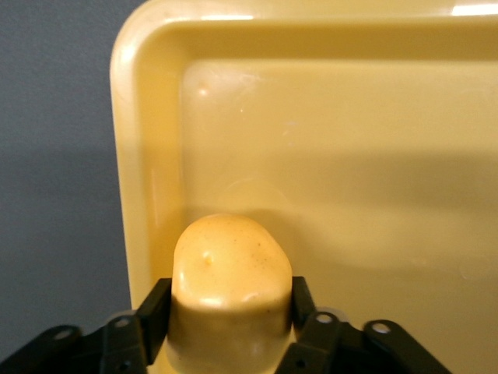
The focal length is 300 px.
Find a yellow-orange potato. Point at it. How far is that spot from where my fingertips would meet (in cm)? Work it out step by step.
Where the fingertips would meet: at (232, 304), depth ≈ 16.4 cm
Yellow-orange potato: at (229, 296), depth ≈ 12.8 cm
Ahead = object depth - fingertip depth = 12.8 - 16.4 = -3.6 cm
Right of the fingertips ≈ 0.1 cm
Down from the fingertips ≈ -1.7 cm
Distance = sqrt(ahead^2 + right^2 + down^2) = sqrt((-3.6)^2 + 0.1^2 + (-1.7)^2) = 4.0 cm
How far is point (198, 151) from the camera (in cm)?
17.5
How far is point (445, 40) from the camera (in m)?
0.136
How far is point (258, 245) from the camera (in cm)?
14.3
